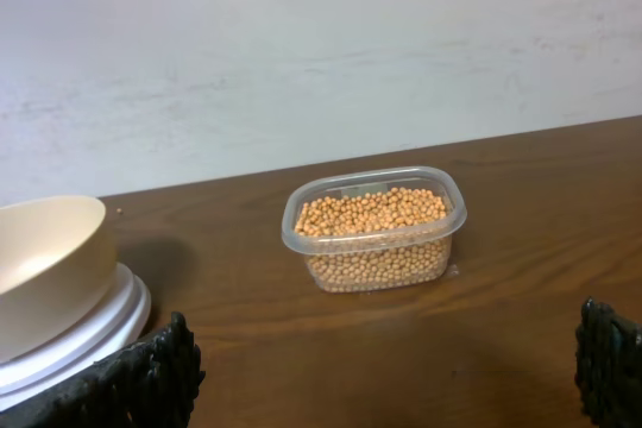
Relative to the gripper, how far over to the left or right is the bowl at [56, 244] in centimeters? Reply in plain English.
30.7 centimeters to the left to line up with the bowl at [56, 244].
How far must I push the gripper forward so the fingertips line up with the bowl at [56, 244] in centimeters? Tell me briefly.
24.5 centimeters in the pointing direction.
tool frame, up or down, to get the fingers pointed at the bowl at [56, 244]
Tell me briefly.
It's down.
